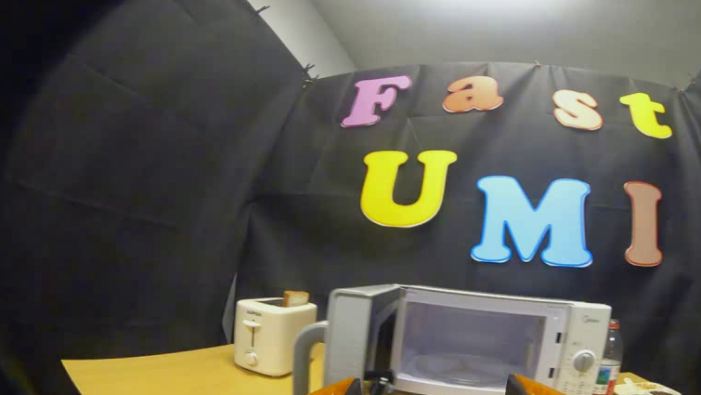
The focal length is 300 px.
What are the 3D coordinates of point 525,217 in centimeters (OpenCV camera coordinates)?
(47.5, 4.9, 73.3)

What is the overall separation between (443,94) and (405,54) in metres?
1.742

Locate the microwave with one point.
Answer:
[484, 346]

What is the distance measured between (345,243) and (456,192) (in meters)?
0.384

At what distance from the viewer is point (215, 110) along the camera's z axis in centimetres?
101.1

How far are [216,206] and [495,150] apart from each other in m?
0.955

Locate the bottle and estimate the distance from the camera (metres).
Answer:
(607, 364), 0.290 metres

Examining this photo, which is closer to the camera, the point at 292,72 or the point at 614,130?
the point at 614,130

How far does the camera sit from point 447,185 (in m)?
0.889

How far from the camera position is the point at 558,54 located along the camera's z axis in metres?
1.787

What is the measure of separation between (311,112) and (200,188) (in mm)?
609

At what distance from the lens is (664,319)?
0.428 m

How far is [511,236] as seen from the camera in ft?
2.402

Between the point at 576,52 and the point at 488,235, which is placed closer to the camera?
the point at 488,235

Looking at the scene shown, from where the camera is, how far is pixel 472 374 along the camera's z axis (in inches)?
17.62

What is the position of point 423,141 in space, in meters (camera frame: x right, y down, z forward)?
(0.239, -0.225, 1.015)

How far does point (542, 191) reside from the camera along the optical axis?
745mm

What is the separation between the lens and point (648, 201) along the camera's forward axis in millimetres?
582

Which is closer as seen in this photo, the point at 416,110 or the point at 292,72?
the point at 416,110
